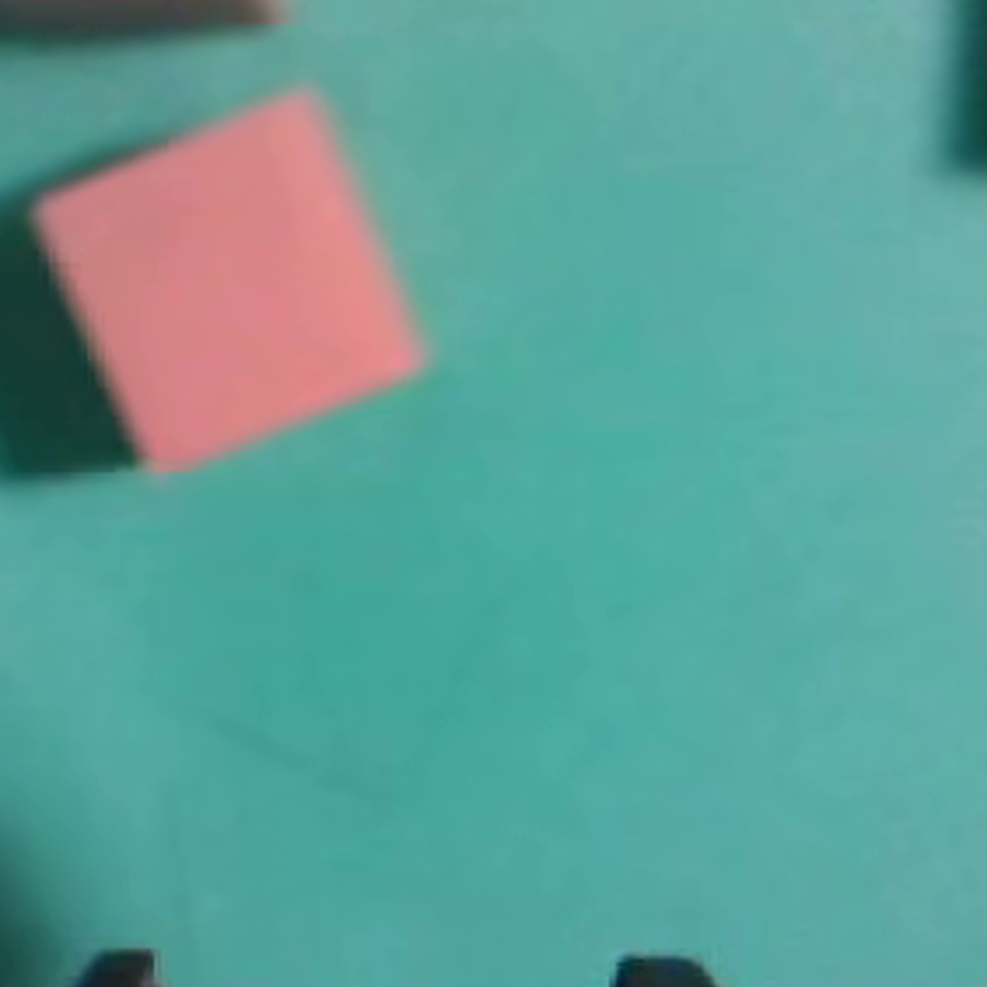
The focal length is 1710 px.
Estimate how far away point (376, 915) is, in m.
0.21
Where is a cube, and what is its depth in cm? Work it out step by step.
Position in the image: (225, 271)
Opposite edges: (171, 146), (287, 424)
Apparent span = sqrt((287 - 171)^2 + (424 - 146)^2) = 301 px
Actual span: about 2.9 cm
Distance from the camera = focal length * actual span / apparent span = 1710 * 2.9 / 301 = 16.5 cm
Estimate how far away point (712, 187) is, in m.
0.19
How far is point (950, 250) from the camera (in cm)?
19.2
